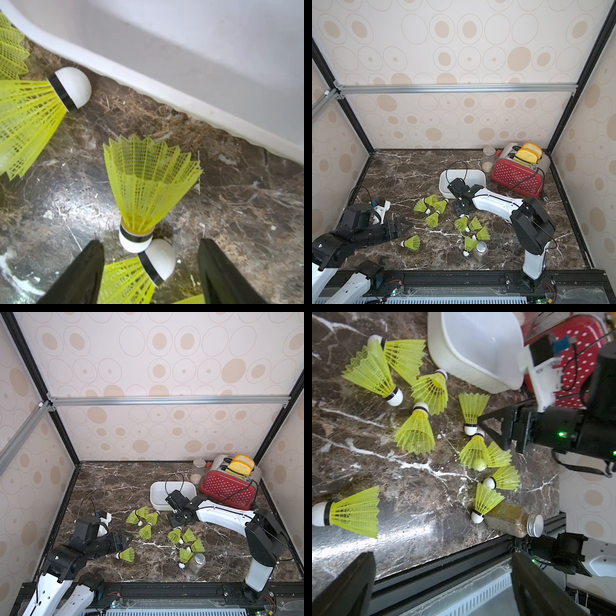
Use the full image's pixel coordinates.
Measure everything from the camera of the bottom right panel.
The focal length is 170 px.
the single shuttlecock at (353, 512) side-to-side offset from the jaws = Left by 4.1 in.
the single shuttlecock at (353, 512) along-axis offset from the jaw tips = 3.7 in.
